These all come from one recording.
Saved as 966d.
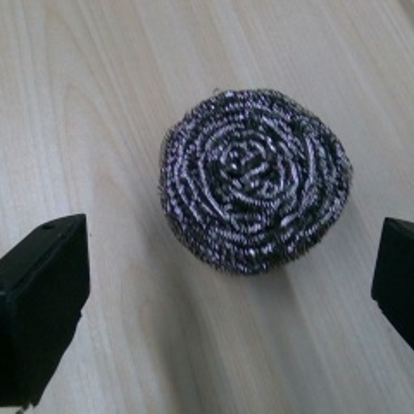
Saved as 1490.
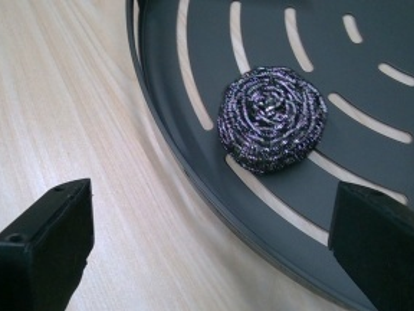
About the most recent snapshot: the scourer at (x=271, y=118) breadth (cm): 6
